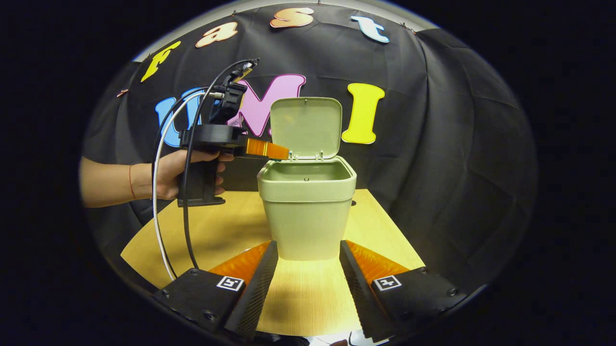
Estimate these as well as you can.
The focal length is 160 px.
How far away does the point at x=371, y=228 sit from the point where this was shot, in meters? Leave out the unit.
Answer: 0.513
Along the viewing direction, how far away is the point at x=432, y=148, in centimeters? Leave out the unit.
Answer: 51.5
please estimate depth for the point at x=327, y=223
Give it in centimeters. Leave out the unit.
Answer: 31.2
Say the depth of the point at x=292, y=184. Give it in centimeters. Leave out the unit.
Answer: 26.9
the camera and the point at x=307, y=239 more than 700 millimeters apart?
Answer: No
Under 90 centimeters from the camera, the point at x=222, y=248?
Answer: Yes
